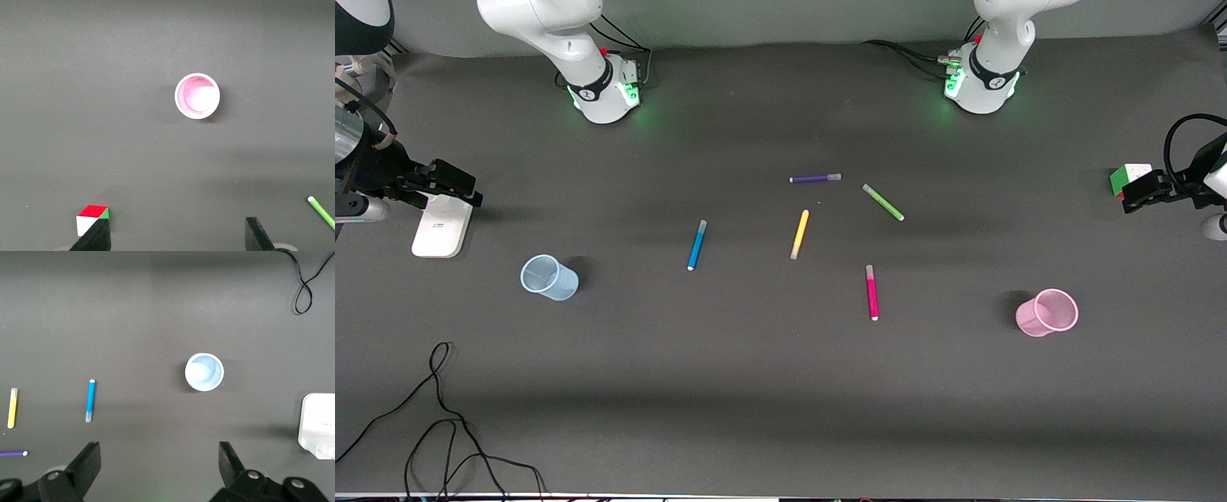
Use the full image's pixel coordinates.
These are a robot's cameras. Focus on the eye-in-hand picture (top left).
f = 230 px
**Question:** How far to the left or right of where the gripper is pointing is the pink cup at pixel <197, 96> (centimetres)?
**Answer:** right: 2.0 centimetres

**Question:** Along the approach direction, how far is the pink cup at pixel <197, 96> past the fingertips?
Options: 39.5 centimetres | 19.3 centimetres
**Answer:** 39.5 centimetres

